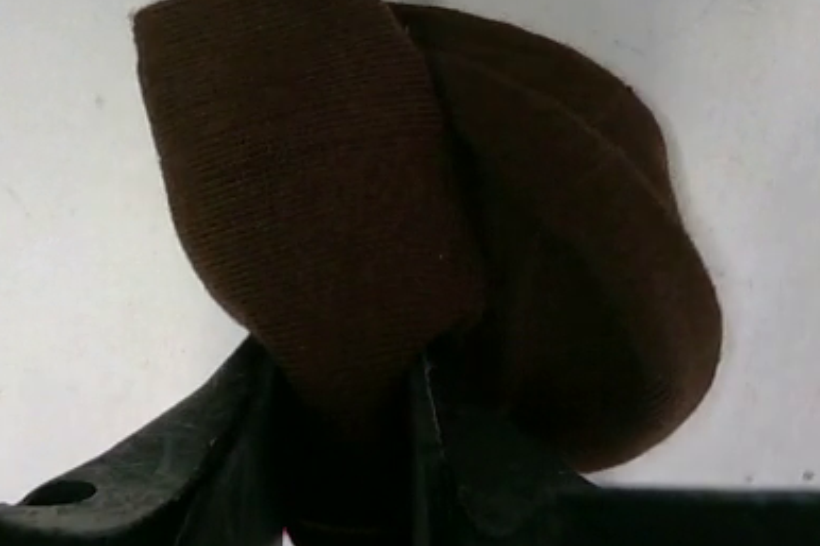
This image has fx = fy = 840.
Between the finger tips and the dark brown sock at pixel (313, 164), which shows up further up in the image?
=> the dark brown sock at pixel (313, 164)
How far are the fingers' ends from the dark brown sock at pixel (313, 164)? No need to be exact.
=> 4 cm
